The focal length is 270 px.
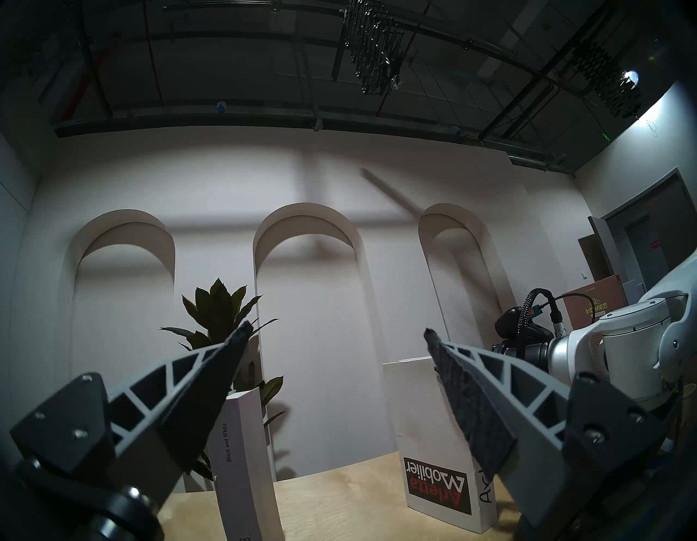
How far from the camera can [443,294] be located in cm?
221.8

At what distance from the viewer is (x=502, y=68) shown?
3.70 metres

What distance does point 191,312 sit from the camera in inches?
49.86

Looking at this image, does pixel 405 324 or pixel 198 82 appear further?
pixel 198 82

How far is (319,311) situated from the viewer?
75.04 inches

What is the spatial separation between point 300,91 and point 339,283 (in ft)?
10.28

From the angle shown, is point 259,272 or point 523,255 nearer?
point 259,272

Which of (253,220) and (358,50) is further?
(253,220)

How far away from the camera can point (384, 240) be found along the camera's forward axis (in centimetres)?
204.0

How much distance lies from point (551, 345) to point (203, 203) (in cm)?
200.9

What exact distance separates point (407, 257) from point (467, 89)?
12.977 ft

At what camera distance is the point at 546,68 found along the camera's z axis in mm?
1717

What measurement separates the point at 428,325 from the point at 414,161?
1.55 m

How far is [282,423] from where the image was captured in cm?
158.2

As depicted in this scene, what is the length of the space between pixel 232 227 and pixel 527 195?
3056mm

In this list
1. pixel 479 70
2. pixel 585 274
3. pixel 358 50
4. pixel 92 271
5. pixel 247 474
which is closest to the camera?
pixel 247 474

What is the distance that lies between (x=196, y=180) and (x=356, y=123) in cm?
150.5

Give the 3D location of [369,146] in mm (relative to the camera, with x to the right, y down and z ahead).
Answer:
(262, -1125, 2385)

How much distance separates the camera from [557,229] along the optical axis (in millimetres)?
3004

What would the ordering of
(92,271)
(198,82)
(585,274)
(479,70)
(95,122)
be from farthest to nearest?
(479,70), (198,82), (585,274), (95,122), (92,271)

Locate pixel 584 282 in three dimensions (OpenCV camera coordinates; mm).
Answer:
(2962, 170, 2793)

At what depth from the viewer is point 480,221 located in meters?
2.39

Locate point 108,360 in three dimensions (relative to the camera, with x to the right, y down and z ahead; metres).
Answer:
(-1.468, 0.578, 1.431)
